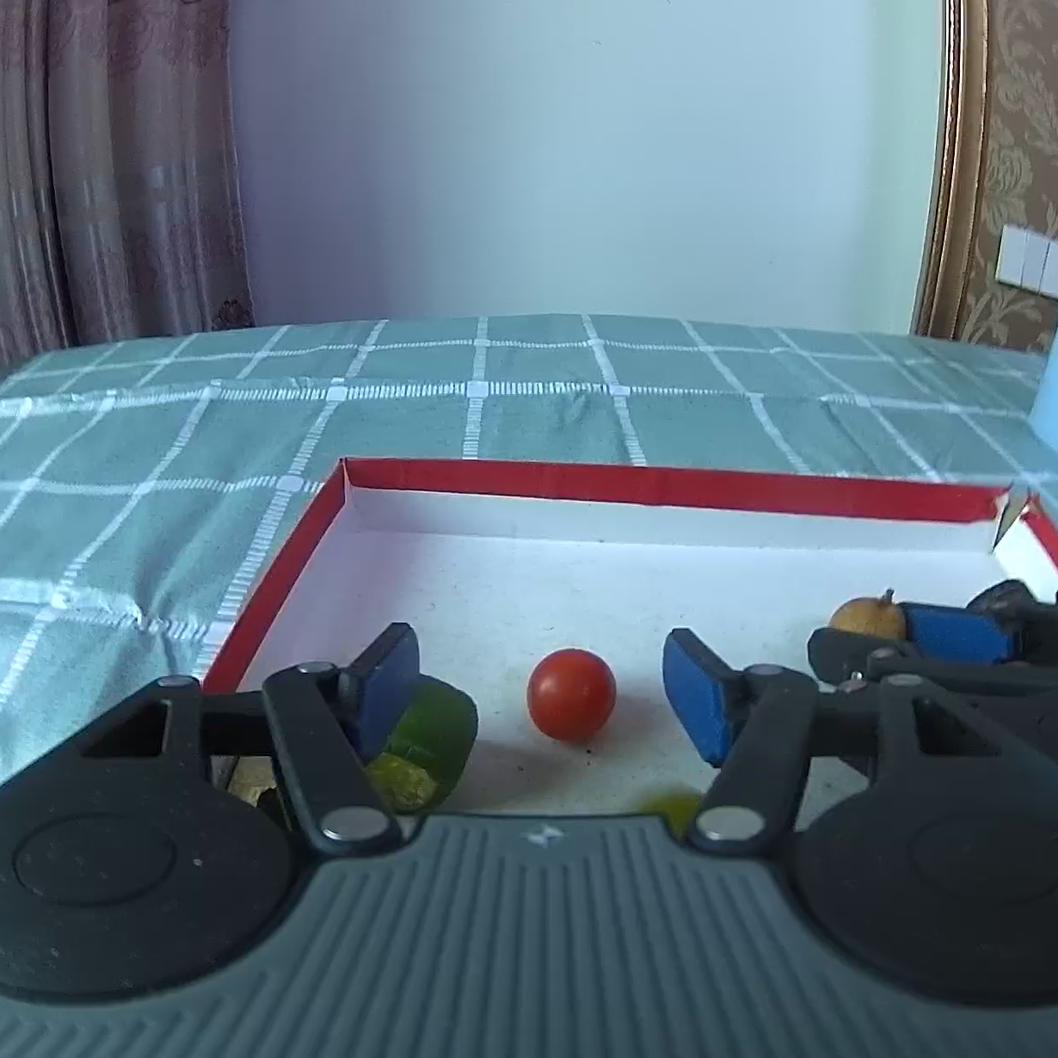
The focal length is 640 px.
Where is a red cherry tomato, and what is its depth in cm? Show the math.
Pixel: (573, 683)
Endpoints: (527, 695), (615, 695)
Apparent size = 615 - 527 = 88 px
True size ≈ 2.5 cm
Depth = focal length · true size / apparent size = 640 · 2.5 / 88 = 18.2 cm
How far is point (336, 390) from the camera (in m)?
0.394
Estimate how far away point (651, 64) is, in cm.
82.7
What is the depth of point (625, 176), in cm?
93.1
